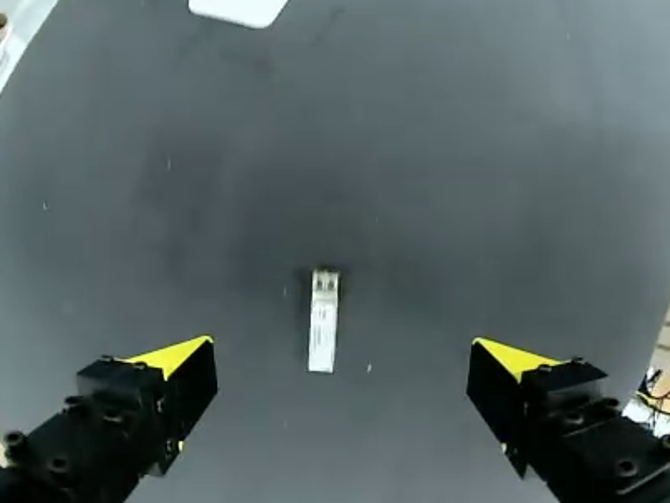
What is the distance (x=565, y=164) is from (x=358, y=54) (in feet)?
0.51

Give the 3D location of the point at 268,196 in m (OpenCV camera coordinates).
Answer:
(-0.039, -0.032, 0.202)

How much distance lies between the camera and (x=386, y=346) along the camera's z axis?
7.63 inches

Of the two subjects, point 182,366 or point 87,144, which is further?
point 87,144

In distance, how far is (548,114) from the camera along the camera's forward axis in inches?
7.48

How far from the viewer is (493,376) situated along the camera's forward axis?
88mm

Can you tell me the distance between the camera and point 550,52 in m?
0.19

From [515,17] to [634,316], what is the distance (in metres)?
0.24

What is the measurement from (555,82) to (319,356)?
0.785 feet

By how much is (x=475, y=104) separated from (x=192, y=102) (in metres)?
0.19

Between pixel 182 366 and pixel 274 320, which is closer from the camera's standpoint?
pixel 182 366

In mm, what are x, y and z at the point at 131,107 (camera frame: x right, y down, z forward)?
(-153, -103, 214)

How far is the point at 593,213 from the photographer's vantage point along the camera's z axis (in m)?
0.19

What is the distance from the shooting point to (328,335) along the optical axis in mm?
192

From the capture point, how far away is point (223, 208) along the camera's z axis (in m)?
0.20

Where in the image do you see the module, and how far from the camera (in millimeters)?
[321, 321], 192 millimeters

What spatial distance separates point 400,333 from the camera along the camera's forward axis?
19.4 centimetres

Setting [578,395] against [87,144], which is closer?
[578,395]
